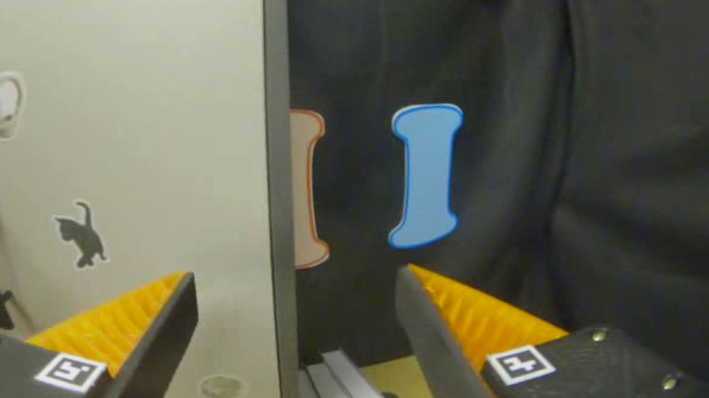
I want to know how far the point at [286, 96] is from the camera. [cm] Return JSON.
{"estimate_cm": 23.4}

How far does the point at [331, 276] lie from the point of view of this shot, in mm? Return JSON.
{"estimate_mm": 663}

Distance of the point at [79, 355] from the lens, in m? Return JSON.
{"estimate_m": 0.079}

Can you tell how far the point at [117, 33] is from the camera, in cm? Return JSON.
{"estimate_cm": 18.3}

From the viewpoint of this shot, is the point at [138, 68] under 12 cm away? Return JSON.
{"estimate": false}

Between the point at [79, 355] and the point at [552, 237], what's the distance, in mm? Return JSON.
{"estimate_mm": 895}

